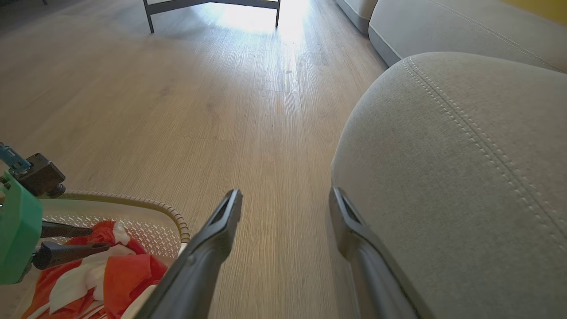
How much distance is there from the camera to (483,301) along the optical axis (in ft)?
0.434

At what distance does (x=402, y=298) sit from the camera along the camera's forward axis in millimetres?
62

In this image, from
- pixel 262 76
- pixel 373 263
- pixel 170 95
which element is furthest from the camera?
pixel 262 76

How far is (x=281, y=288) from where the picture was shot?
375 millimetres

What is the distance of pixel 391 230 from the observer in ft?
0.737

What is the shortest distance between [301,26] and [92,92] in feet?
4.001

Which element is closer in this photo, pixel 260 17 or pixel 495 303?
pixel 495 303

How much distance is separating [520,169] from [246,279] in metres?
0.381

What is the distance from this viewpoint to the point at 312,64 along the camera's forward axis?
103.3cm

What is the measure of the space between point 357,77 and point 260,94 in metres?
0.479

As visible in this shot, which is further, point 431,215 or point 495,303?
point 431,215

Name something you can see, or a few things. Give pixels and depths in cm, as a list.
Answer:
- floor [222,89]: 79.1 cm
- seat [443,155]: 18.4 cm

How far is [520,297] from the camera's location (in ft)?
0.380

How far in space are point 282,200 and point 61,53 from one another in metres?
1.099

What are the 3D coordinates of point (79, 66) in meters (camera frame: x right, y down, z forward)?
(-0.763, -0.353, 0.804)

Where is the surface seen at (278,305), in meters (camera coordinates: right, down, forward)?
(-0.006, 0.238, 0.357)

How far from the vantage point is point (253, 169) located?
21.67 inches

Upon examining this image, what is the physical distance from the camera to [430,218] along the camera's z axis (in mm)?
182
